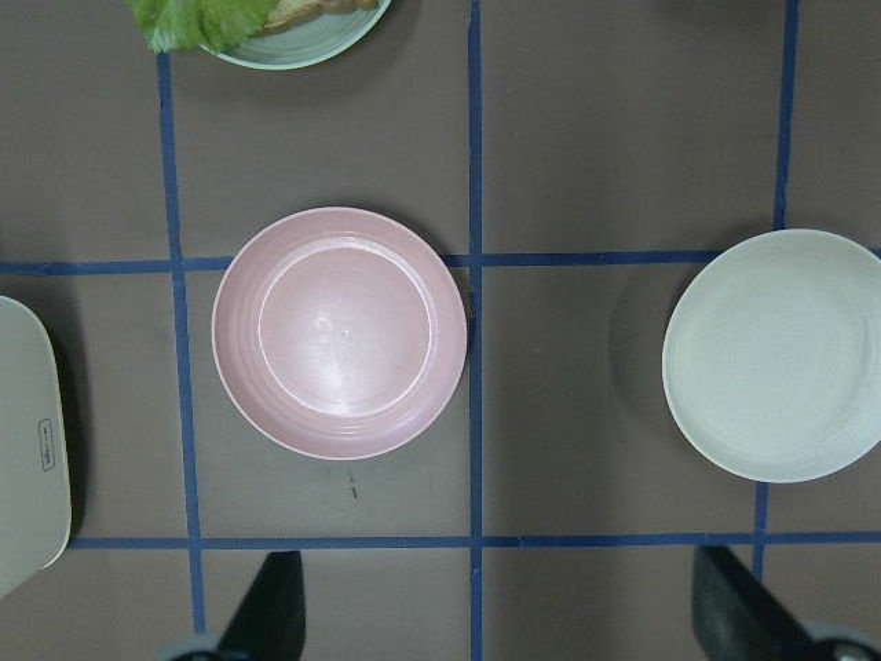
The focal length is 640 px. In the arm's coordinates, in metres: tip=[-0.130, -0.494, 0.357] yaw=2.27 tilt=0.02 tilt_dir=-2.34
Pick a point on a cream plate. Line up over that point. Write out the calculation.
Cream plate: at (778, 353)
Spot straight below the gripper: (464, 364)
Offset right in the image ≈ 0.255 m
Offset up in the image ≈ 0.003 m
Image right, in the arm's axes = (cos(yaw), sin(yaw)) = (cos(2.27), sin(2.27)) = (-0.644, 0.765)
Image up, in the arm's axes = (-sin(yaw), cos(yaw)) = (-0.765, -0.644)
Move = offset right × image right + offset up × image up = 0.255 × (-0.644, 0.765) + 0.003 × (-0.765, -0.644) = (-0.167, 0.193) m
Goal = tip + move = (-0.130, -0.494) + (-0.167, 0.193) = (-0.297, -0.301) m
Length of the move = √((-0.167)² + 0.193²) = 0.255 m
Already lined up (within 0.02 m)? 0.255 ≥ 0.02, so no
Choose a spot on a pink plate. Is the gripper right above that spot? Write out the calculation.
Pink plate: at (340, 333)
Spot straight below the gripper: (464, 364)
Offset right in the image ≈ -0.102 m
Offset up in the image ≈ 0.027 m
Image right, in the arm's axes = (cos(yaw), sin(yaw)) = (cos(2.27), sin(2.27)) = (-0.644, 0.765)
Image up, in the arm's axes = (-sin(yaw), cos(yaw)) = (-0.765, -0.644)
Move = offset right × image right + offset up × image up = -0.102 × (-0.644, 0.765) + 0.027 × (-0.765, -0.644) = (0.045, -0.095) m
Goal = tip + move = (-0.130, -0.494) + (0.045, -0.095) = (-0.085, -0.589) m
Length of the move = √(0.045² + (-0.095)²) = 0.105 m
Lined up (within 0.02 m)? 0.105 ≥ 0.02, so no
